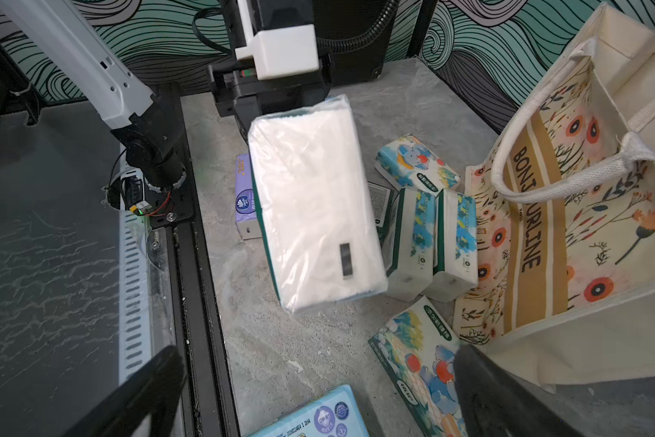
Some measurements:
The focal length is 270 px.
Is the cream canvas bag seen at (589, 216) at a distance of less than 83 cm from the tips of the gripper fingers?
Yep.
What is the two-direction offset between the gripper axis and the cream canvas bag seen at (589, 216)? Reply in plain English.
The in-plane displacement from the gripper axis to the cream canvas bag seen at (589, 216) amounts to 27.9 cm to the right and 4.6 cm down.
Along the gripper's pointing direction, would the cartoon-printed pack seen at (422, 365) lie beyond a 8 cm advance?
Yep.
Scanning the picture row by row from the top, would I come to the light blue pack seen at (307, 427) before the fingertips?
Nope.
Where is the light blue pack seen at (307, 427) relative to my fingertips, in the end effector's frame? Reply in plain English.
In the end effector's own frame, reaching the light blue pack seen at (307, 427) takes a move of 0.7 cm to the left, 23.9 cm down and 9.9 cm forward.
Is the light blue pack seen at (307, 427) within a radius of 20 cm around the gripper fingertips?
Nope.
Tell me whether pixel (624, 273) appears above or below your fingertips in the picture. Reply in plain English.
In the picture, pixel (624, 273) is above the fingertips.
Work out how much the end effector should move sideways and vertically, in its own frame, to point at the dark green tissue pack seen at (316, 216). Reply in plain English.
Go 0.1 cm to the right and 2.3 cm up.
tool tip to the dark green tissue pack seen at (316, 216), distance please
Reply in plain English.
Something like 5.9 cm.
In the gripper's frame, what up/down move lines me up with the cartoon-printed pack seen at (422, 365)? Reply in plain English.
The up/down move of the end effector in its own frame that lines it up with the cartoon-printed pack seen at (422, 365) is 22.0 cm down.
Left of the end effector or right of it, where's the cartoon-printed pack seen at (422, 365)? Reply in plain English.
It's right for the cartoon-printed pack seen at (422, 365).
